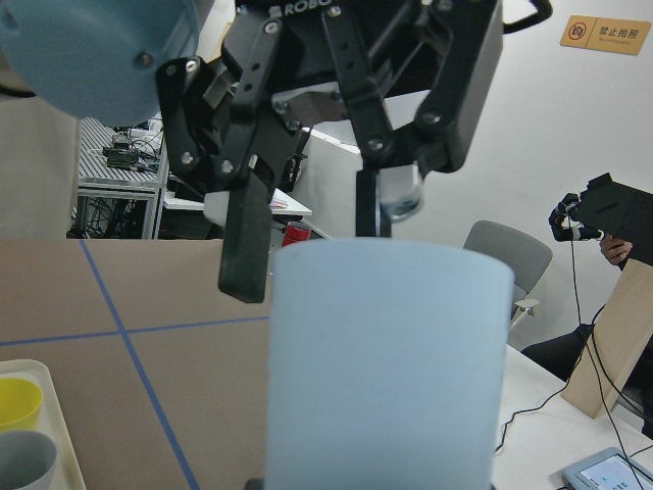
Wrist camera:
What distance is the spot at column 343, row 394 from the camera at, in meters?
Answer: Approximately 0.107 m.
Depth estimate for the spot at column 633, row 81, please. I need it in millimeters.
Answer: Close to 2197 mm.
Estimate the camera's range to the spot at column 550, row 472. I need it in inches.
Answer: 36.4 in from the camera.
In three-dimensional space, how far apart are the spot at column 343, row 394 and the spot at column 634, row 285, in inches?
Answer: Just about 48.1 in.
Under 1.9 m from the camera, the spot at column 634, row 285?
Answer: yes
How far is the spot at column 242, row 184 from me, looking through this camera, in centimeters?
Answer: Estimated at 17.2 cm.
